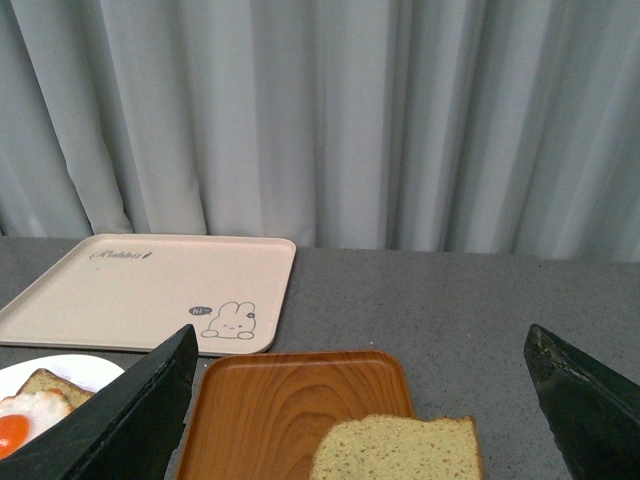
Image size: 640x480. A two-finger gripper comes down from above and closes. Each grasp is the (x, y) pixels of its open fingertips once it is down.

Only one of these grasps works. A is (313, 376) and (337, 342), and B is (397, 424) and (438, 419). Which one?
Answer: A

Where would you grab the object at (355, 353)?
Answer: [[295, 370], [315, 349]]

